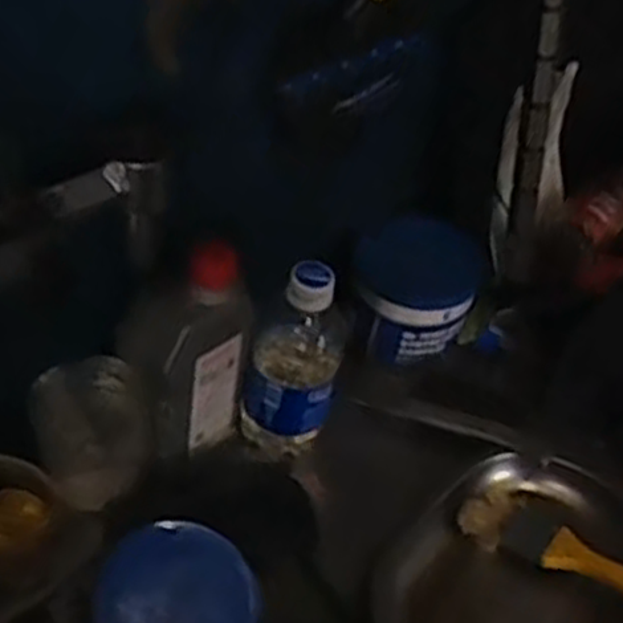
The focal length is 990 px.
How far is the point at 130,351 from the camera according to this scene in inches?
24.58

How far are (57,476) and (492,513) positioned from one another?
0.295 meters

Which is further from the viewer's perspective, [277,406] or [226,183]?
[277,406]

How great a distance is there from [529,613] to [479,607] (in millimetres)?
33

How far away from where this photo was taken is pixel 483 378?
0.782 meters

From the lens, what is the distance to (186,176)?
581mm

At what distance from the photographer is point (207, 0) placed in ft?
1.746

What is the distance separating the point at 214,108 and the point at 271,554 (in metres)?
0.291

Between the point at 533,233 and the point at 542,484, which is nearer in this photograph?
the point at 542,484

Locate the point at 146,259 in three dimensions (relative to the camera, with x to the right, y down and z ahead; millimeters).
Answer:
(-97, -31, 578)

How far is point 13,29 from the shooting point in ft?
1.493

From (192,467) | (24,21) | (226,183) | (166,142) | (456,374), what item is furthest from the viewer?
(456,374)

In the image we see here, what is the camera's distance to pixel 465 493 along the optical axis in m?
0.706

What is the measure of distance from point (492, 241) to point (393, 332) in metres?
0.113

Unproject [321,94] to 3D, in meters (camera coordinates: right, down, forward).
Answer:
(0.006, -0.132, 0.608)

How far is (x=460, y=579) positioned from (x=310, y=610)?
10.8cm

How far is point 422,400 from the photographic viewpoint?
748 millimetres

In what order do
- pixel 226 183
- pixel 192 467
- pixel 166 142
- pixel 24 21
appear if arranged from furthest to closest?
pixel 192 467 > pixel 226 183 > pixel 166 142 > pixel 24 21

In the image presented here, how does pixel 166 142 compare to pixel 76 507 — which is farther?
pixel 76 507

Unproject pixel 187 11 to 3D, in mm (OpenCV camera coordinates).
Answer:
(-66, -159, 528)

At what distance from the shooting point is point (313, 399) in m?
0.680

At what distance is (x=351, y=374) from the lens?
2.514 feet

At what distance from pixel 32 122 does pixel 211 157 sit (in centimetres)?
13.3
